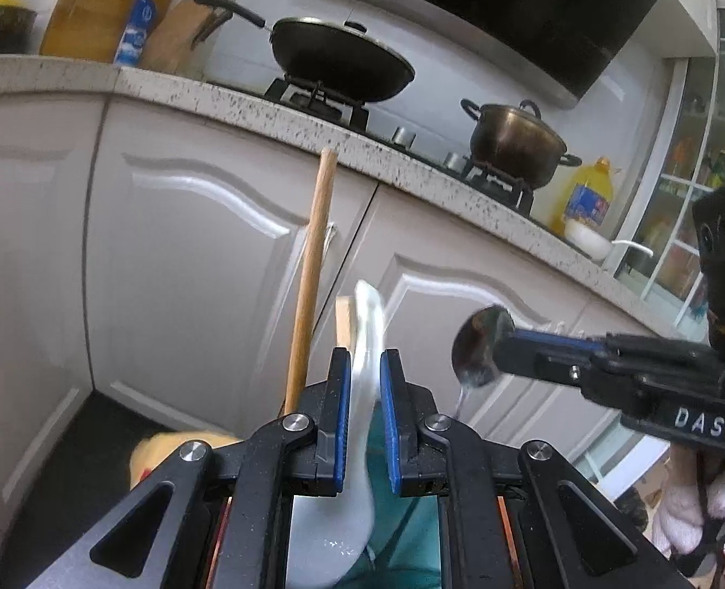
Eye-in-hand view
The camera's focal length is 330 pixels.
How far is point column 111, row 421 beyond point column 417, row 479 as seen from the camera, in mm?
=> About 521 millimetres.
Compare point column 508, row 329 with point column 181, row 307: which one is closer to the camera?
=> Point column 508, row 329.
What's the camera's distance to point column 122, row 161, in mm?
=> About 384 millimetres.
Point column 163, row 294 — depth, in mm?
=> About 488 millimetres.
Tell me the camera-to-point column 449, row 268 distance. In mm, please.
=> About 487 millimetres.
